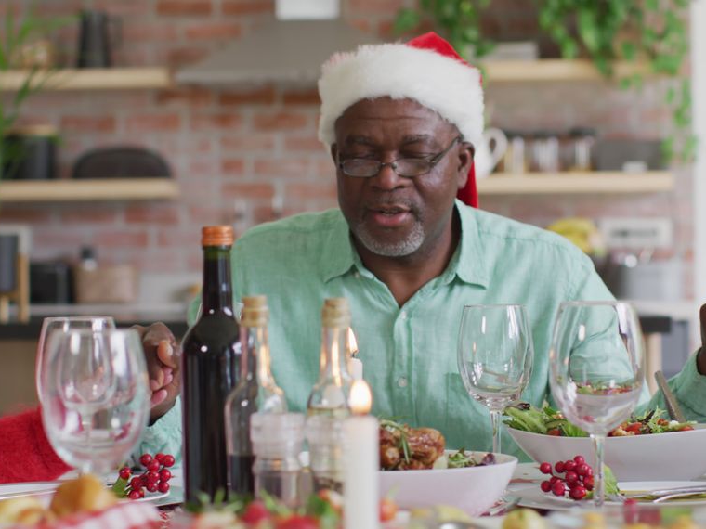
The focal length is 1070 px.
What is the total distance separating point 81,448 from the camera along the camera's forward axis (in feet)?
2.57

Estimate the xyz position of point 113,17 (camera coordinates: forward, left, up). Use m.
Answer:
(4.41, 0.98, 1.01)

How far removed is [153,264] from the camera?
4.42 meters

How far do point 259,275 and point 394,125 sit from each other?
0.33 metres

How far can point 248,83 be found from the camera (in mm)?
4347

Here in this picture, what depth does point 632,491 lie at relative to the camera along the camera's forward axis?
3.34 ft

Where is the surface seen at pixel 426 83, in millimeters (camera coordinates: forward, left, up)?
(1718, -118, 289)

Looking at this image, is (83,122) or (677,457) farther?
(83,122)

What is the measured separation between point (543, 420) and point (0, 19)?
3855 millimetres

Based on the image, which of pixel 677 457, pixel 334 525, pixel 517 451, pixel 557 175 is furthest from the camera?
pixel 557 175

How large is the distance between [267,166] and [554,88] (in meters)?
1.19

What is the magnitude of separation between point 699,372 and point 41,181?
3.31m

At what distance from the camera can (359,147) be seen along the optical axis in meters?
1.63

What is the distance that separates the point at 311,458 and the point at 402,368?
83 cm

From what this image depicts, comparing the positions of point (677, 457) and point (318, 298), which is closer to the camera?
point (677, 457)

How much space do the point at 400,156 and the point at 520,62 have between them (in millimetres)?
2540

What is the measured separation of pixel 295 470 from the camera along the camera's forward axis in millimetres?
783

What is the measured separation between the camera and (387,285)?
1.71 m

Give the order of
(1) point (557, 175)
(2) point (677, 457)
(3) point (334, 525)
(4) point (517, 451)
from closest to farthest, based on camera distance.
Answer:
(3) point (334, 525) < (2) point (677, 457) < (4) point (517, 451) < (1) point (557, 175)

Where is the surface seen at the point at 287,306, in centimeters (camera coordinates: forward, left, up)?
(171, 10, -7)

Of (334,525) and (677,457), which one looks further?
(677,457)

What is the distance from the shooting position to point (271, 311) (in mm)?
1705

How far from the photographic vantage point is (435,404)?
1573mm
